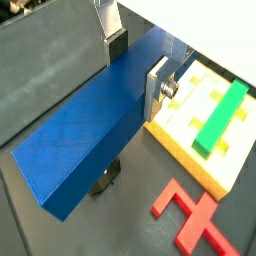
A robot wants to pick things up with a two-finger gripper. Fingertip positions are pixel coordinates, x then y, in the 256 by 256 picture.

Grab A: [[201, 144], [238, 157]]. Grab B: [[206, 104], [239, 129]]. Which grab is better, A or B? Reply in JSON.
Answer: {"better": "B", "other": "finger_hits_object"}

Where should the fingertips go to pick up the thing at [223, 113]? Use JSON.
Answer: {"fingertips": [[209, 109], [232, 127]]}

